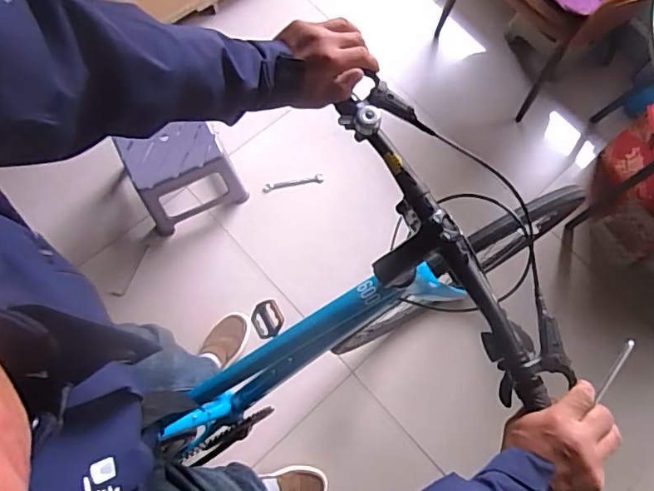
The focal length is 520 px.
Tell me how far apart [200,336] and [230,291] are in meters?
0.155

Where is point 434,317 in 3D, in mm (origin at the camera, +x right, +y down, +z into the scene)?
(318, 214, 1514)

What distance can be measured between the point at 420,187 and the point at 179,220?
1084 mm

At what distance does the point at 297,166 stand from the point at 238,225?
261 millimetres

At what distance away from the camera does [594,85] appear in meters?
1.625

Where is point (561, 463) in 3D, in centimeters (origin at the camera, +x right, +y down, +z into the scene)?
(23.4, 21.8, 49.9)

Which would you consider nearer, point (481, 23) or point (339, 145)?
point (339, 145)

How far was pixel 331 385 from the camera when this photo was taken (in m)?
1.455

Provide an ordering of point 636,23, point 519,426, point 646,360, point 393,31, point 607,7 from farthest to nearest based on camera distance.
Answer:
point 393,31 → point 636,23 → point 646,360 → point 607,7 → point 519,426

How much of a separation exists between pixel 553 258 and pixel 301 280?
2.610 feet

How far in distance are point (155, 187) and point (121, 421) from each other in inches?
43.61

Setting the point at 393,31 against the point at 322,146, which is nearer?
the point at 322,146

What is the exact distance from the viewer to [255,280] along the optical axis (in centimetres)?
155.7

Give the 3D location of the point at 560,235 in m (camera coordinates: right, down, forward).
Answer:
(0.733, -0.030, 1.572)

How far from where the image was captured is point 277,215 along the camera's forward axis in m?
1.623

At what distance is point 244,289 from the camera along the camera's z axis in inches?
60.78

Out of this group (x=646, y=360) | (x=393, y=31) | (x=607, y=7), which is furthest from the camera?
(x=393, y=31)

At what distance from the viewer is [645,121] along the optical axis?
1445 millimetres

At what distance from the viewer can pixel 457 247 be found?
0.613m

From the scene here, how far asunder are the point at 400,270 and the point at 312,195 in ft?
3.292

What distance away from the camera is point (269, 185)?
1.636 m

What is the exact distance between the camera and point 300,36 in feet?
2.076

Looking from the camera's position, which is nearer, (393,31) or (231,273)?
(231,273)
